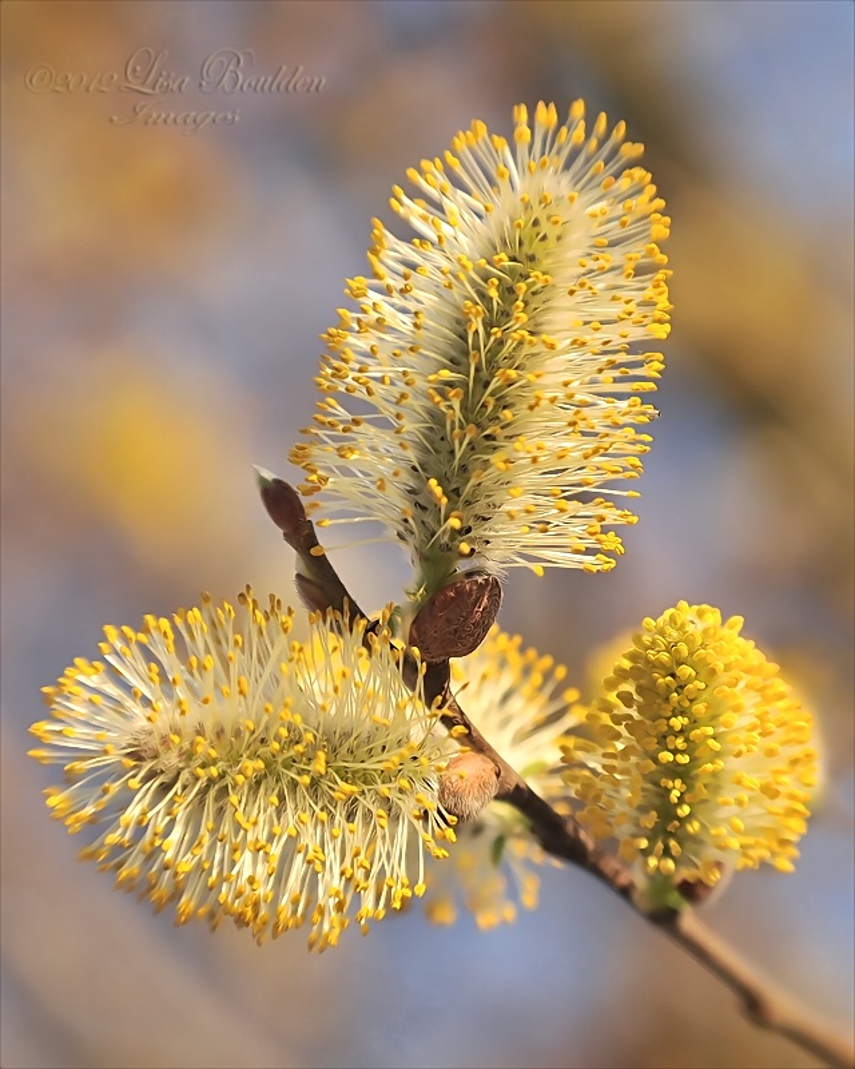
The depth of the brown bud scale at (457, 618) is 11.2cm.
Along the camera's viewing axis, the pussy willow flower at (500, 353) is 11.4cm out.
The z-distance from the camera to point (764, 743) is 12.3cm.
The camera's distance to point (529, 683) comes out to 14.2cm.
The brown bud scale at (457, 618) lies at a distance from the pussy willow flower at (500, 353) of about 1.9cm.
The distance from the camera to point (673, 751) is 11.9cm.
